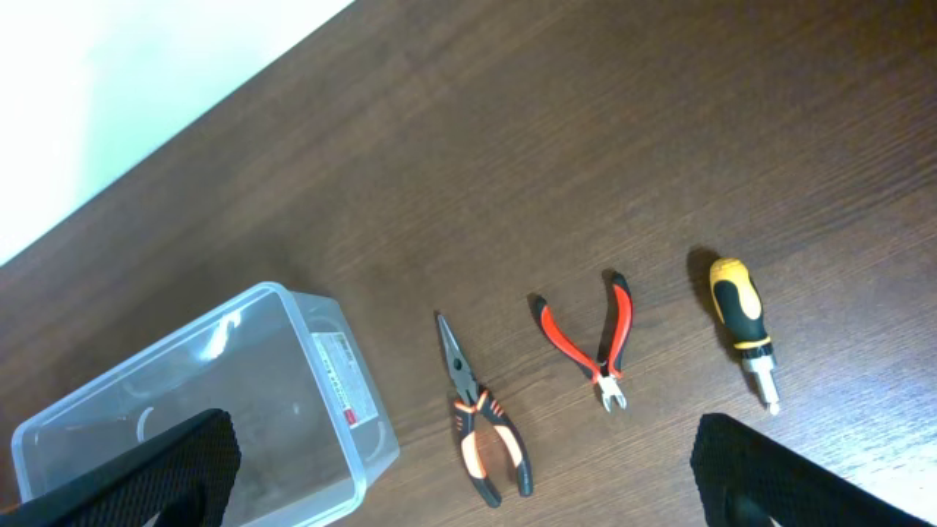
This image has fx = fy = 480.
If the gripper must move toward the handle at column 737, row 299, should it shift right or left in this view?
right

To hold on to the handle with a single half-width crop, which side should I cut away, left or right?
left

